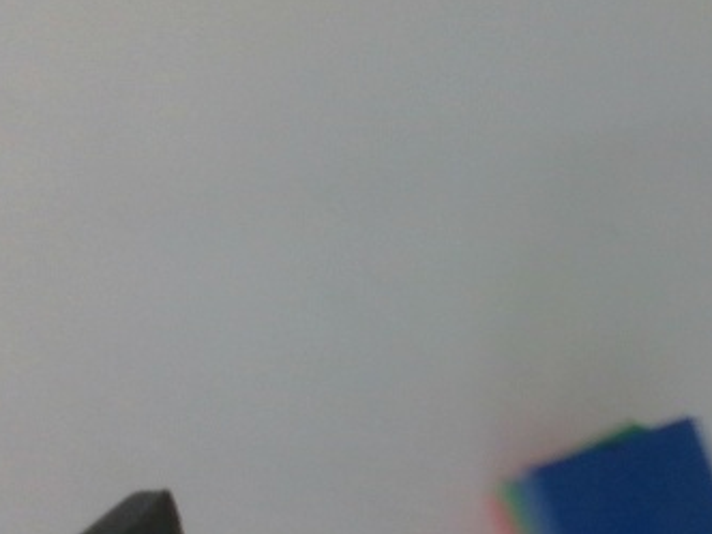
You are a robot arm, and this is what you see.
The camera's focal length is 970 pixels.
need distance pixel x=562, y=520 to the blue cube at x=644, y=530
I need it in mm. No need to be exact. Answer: 23 mm
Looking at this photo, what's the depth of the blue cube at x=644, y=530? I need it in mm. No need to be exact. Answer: 259 mm
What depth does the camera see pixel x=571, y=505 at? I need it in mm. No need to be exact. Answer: 260 mm
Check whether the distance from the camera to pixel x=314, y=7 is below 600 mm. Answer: Yes
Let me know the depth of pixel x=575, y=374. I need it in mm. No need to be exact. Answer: 415 mm
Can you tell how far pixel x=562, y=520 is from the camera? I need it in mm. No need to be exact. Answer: 260 mm
